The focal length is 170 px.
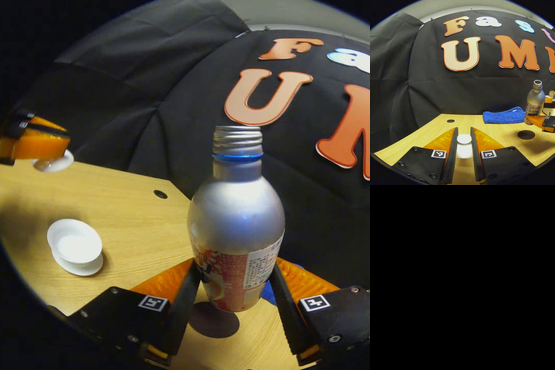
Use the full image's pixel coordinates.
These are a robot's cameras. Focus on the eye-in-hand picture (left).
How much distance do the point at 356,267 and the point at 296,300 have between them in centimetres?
47.3

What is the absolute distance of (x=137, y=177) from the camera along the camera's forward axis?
29.56 inches

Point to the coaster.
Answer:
[213,320]

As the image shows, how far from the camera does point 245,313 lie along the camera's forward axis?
0.768ft

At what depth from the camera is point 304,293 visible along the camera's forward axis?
6.1 cm

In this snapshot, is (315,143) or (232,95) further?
(232,95)

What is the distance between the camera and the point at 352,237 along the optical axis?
0.248 metres

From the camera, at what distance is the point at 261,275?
8.8 cm

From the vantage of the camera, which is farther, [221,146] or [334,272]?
[334,272]

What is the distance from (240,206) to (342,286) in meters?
0.580

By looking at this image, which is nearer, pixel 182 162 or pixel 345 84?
pixel 345 84

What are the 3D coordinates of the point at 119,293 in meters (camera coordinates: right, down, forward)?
(-0.048, 0.073, 0.076)

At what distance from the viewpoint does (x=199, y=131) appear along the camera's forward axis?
29.12 inches

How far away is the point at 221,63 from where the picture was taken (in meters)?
0.696

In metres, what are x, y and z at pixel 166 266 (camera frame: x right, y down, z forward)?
(-0.049, 0.187, 0.307)

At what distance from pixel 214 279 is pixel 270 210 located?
0.068 m

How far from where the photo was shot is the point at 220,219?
0.081 metres

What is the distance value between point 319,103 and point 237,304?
0.593m
